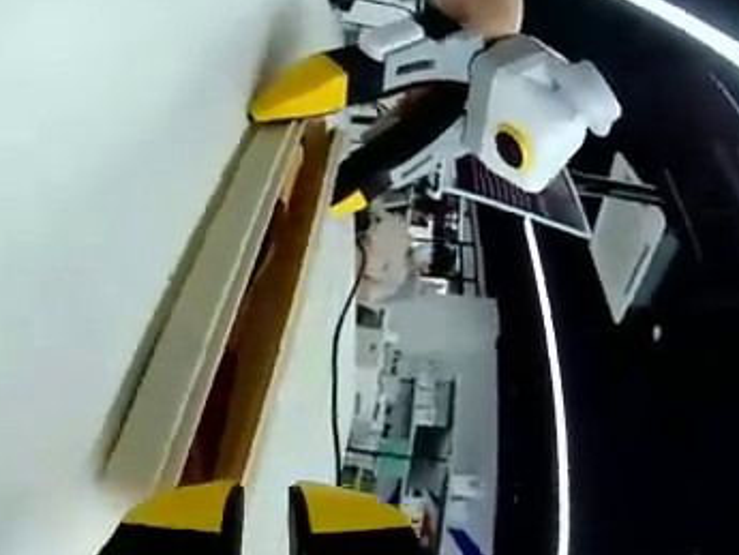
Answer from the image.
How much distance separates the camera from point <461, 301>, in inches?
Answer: Close to 230.8 in.
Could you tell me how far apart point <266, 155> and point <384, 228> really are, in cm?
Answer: Estimated: 250.0 cm.
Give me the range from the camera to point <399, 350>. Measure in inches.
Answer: About 217.3 in from the camera.
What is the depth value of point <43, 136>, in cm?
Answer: The depth is 7.4 cm.
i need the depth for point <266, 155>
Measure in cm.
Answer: Maybe 19.2 cm.
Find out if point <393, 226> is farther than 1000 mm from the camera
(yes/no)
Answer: Yes
